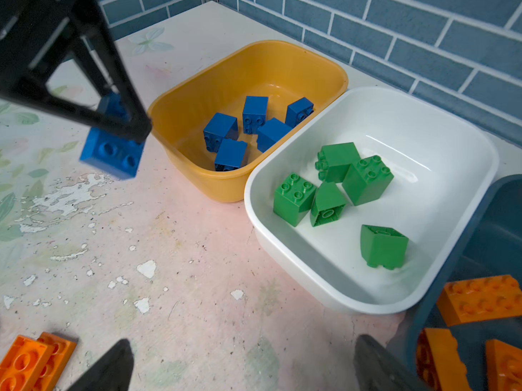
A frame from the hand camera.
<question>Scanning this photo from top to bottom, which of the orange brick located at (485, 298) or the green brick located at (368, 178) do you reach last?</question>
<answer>The orange brick.</answer>
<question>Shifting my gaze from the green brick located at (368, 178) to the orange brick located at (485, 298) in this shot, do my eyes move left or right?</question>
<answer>Right.</answer>
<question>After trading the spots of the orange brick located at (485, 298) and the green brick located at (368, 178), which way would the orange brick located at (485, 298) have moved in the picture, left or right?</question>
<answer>Left.</answer>
